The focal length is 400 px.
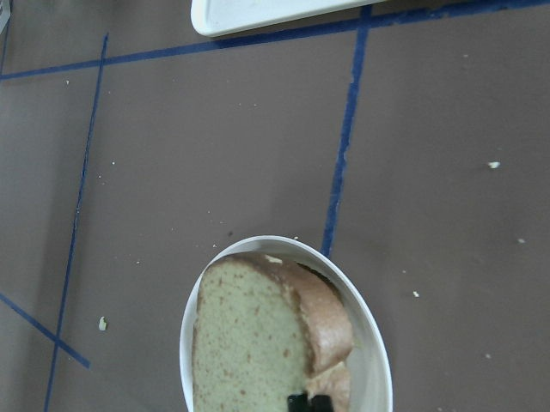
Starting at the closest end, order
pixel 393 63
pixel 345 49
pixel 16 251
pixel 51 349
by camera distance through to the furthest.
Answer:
pixel 393 63, pixel 345 49, pixel 51 349, pixel 16 251

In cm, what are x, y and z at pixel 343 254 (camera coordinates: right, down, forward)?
(5.2, 3.9, 30.9)

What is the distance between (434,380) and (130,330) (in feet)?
1.133

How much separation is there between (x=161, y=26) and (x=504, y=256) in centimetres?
44.4

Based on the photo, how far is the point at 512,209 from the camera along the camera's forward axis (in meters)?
0.243

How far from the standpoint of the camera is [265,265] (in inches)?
8.14

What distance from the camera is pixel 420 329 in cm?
27.0

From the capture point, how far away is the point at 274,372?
195 millimetres

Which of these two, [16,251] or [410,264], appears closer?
[410,264]

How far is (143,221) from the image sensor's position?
46.9cm

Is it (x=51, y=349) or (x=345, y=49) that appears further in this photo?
(x=51, y=349)

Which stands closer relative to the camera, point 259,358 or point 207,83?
point 259,358

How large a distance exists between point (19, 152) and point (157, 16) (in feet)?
1.381

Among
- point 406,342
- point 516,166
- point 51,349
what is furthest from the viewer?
point 51,349

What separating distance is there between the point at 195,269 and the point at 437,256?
0.240 metres

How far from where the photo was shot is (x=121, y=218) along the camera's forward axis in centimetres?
49.9

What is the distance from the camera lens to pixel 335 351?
0.607 ft

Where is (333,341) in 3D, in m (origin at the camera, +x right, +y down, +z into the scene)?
(0.027, 0.064, 0.185)

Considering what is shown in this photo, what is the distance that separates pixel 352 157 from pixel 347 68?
7.4cm

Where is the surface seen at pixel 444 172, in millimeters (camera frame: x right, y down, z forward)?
(114, -22, 269)

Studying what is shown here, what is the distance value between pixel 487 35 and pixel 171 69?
1.092ft

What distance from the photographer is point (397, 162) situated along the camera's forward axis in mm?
290

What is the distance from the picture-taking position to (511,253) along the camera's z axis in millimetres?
242
